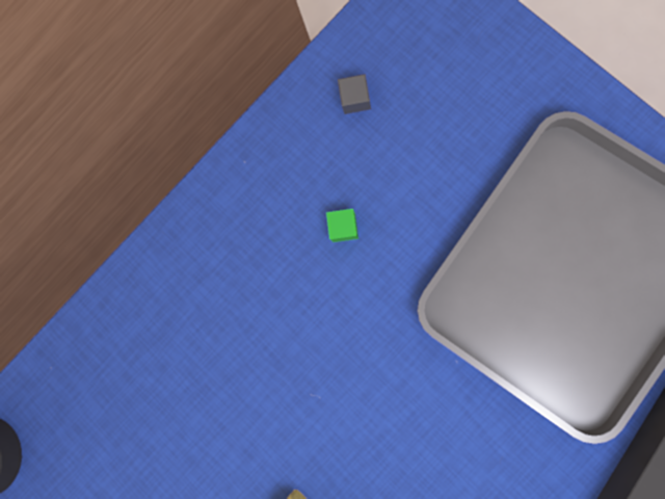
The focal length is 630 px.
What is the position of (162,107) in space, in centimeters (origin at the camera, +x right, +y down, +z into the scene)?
(-27.5, -22.9, 101.7)

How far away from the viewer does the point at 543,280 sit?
19.69 inches

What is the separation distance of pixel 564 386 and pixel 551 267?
93mm

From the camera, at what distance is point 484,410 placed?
0.498 metres

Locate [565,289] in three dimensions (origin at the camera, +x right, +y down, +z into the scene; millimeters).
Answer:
(184, 32, 497)

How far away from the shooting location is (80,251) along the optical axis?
1154 millimetres

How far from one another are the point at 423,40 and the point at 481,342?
258 millimetres

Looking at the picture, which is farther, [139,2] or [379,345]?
[139,2]

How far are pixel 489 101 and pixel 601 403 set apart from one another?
257 millimetres

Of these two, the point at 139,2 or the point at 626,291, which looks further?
the point at 139,2

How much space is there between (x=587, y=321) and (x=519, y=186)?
0.391ft

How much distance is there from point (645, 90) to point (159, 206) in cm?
100.0

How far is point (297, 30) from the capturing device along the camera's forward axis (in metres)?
1.184

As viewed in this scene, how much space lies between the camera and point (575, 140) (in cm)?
50.9

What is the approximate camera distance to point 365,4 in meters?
0.546

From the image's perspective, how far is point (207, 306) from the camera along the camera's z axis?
0.534 m

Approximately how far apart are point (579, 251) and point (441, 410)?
167mm

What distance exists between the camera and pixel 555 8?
1.213m

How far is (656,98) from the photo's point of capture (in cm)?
117.1

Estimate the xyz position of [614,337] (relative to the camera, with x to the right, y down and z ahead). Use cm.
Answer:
(21.9, 6.8, 48.9)
